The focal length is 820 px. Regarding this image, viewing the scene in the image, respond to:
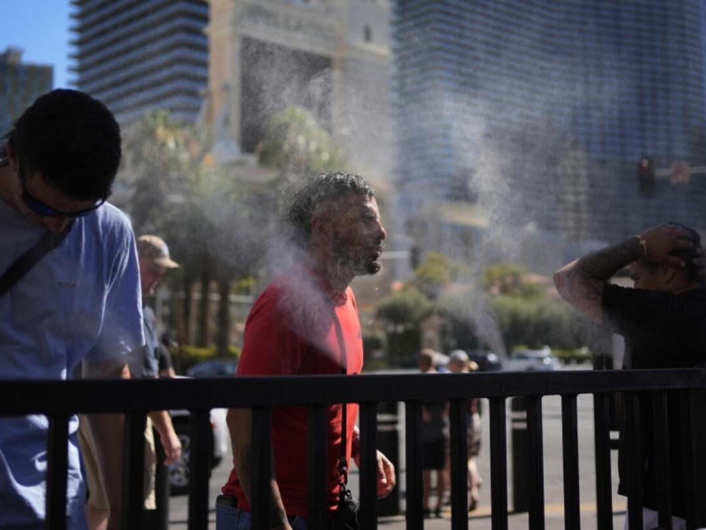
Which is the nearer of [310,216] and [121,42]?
[310,216]

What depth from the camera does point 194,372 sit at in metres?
21.6

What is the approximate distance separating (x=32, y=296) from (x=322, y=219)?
86 cm

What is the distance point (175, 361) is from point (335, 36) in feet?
94.6

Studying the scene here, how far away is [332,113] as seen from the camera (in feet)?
26.6

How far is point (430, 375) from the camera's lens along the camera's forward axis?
1.79m

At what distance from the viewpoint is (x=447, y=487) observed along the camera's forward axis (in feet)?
29.4

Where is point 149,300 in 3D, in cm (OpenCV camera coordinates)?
(-136, 23, 549)

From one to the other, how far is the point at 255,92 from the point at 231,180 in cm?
1252

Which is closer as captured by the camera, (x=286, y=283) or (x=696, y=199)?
(x=286, y=283)

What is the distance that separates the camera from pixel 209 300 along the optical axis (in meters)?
37.1

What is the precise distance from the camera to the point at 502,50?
20.7ft

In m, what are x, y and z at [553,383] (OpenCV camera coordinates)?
(0.49, 0.29, 2.01)

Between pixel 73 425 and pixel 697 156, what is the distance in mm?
3578

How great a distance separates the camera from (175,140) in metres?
28.1

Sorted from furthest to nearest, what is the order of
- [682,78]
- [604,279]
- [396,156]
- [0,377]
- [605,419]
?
[396,156] > [682,78] > [604,279] > [605,419] > [0,377]

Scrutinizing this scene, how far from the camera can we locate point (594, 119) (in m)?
5.25

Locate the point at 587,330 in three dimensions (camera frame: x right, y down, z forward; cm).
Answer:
(111, 31, 391)

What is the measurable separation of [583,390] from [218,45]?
27.6 feet

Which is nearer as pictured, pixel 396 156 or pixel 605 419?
pixel 605 419

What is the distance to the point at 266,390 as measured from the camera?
157cm

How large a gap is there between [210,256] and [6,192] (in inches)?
1005

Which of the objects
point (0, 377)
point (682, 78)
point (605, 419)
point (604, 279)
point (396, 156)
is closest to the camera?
point (0, 377)
